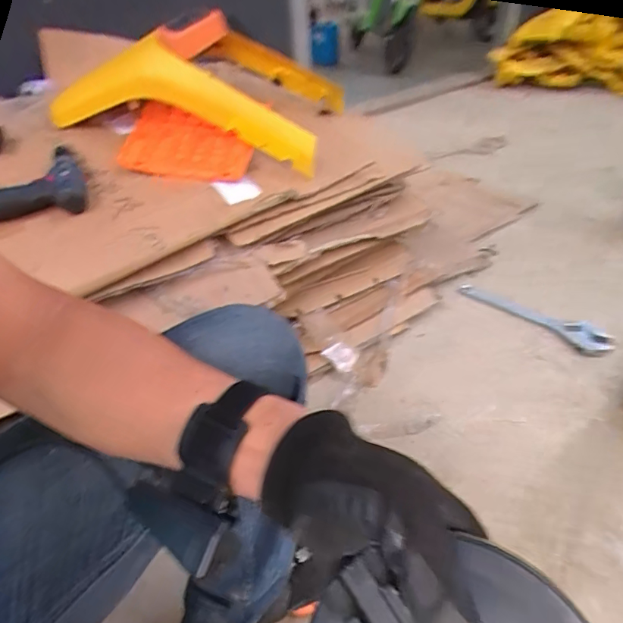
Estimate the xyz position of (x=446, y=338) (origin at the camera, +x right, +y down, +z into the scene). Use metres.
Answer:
(0.296, 0.059, 1.018)

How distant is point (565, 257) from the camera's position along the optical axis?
1.225 meters

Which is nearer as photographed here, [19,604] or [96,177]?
[19,604]

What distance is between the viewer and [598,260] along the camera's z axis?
1.231 metres

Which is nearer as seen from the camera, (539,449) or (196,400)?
(196,400)

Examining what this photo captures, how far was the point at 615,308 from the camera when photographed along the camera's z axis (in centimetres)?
110.1

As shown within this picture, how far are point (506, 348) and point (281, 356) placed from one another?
0.789 metres

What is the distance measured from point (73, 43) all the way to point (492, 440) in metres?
1.664

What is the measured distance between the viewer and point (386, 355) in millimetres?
1000

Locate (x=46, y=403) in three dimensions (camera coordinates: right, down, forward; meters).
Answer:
(-0.169, 0.059, 0.294)

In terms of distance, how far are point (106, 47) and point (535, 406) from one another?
1.561m

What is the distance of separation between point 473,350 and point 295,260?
43.3 cm

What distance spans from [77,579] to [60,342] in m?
0.183

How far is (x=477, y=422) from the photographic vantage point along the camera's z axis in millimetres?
877

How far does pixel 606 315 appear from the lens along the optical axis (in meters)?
1.089

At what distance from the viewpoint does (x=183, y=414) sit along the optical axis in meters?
0.275

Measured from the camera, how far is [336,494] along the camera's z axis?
0.684 ft

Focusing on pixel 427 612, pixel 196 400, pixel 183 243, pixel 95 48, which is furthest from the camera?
pixel 95 48

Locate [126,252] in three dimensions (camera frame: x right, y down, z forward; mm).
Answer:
(-320, -103, 798)

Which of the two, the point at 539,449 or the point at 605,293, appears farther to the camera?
the point at 605,293

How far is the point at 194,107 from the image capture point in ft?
3.147

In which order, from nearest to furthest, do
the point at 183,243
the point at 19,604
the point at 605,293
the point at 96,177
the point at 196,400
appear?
the point at 196,400 → the point at 19,604 → the point at 183,243 → the point at 96,177 → the point at 605,293

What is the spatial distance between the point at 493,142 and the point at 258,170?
49.73 inches
